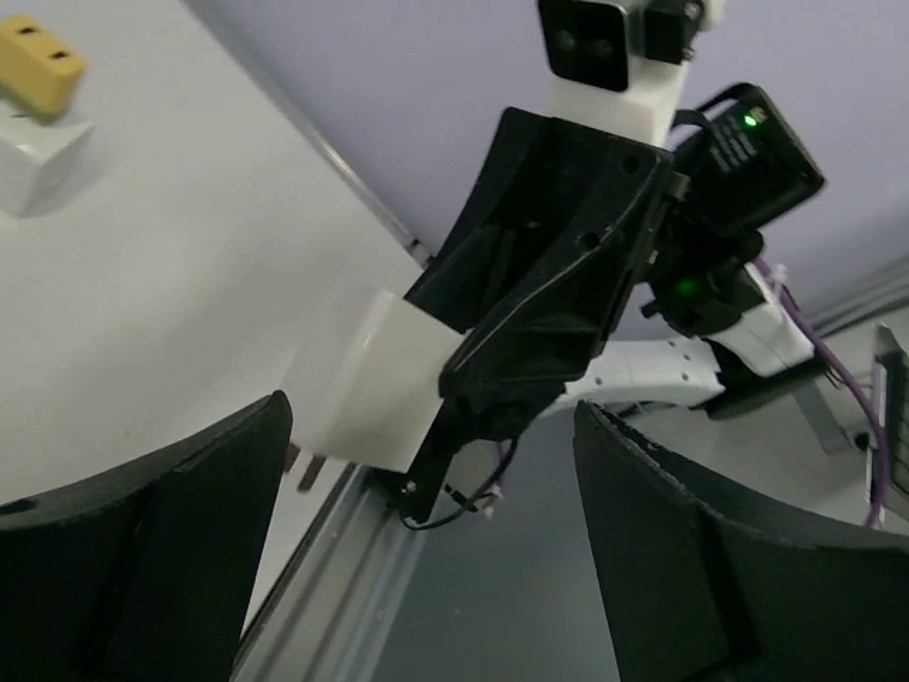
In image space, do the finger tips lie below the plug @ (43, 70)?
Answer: Yes.
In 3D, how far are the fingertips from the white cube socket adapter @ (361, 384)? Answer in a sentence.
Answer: It's 3.0 cm.
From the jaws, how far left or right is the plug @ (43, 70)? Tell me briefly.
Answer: Roughly 23.5 cm to the left.
